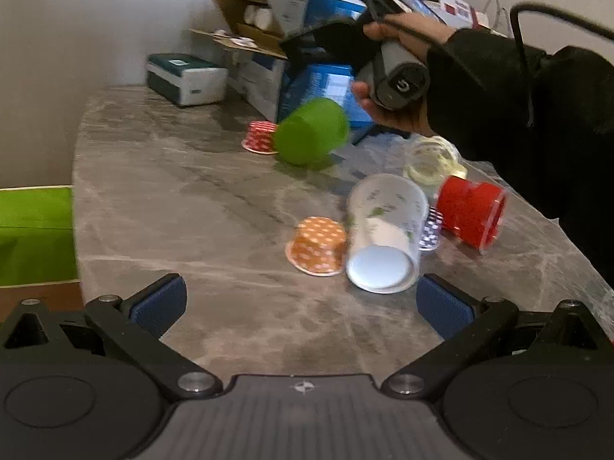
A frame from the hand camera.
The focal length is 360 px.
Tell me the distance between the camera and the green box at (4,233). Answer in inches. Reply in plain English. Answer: Roughly 10.1 inches from the viewpoint.
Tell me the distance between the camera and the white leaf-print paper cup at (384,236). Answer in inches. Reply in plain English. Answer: Roughly 9.9 inches from the viewpoint.
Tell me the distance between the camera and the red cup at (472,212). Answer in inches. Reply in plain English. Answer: Roughly 12.8 inches from the viewpoint.
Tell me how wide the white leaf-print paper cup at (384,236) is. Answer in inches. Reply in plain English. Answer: 2.3 inches, roughly.
